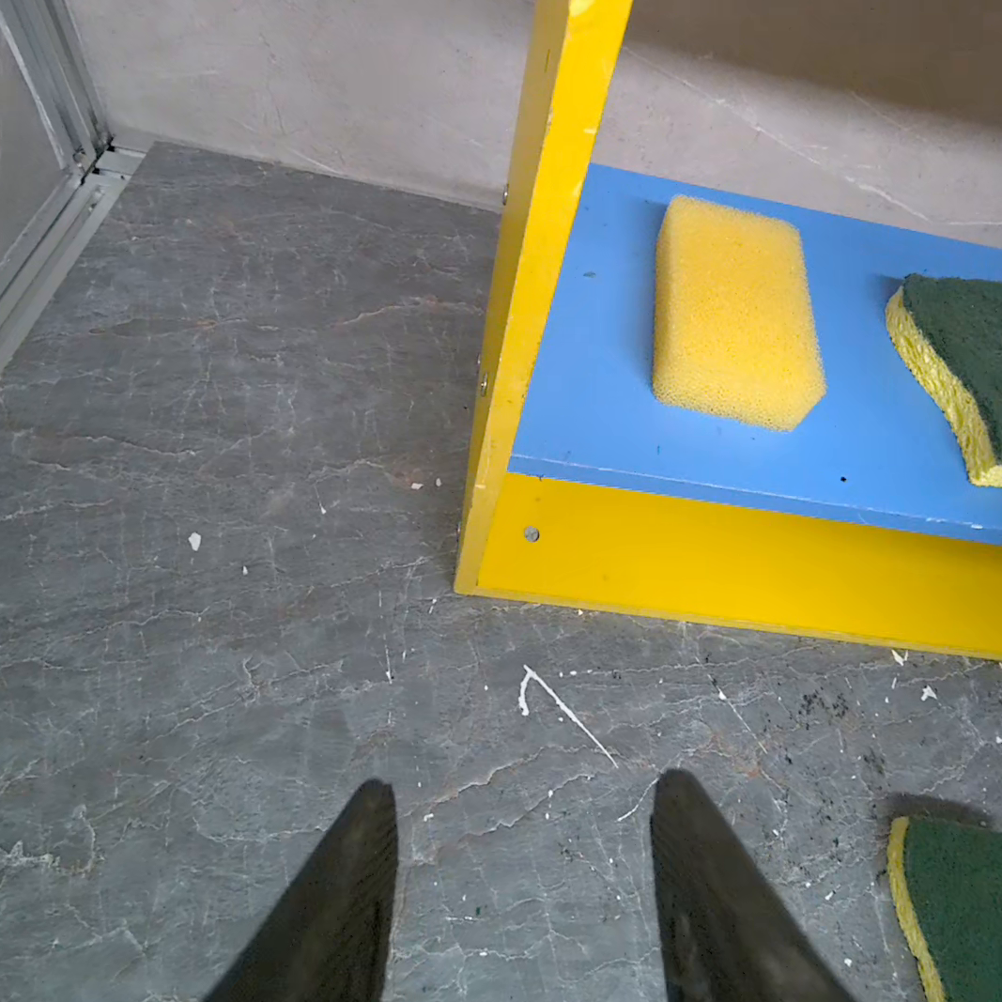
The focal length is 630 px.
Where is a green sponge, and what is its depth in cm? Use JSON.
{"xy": [963, 885], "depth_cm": 32.0}
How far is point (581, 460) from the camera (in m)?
0.263
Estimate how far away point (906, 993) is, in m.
0.313
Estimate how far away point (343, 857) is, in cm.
7.5
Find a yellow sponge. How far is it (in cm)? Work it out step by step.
Position in the image: (738, 361)
Edge pixels: (655, 311), (812, 315)
Apparent size = √((812 − 655)² + (315 − 311)²) = 157 px
Real size ≈ 7.4 cm
Depth = focal length × real size / apparent size = 630 × 7.4 / 157 = 29.7 cm
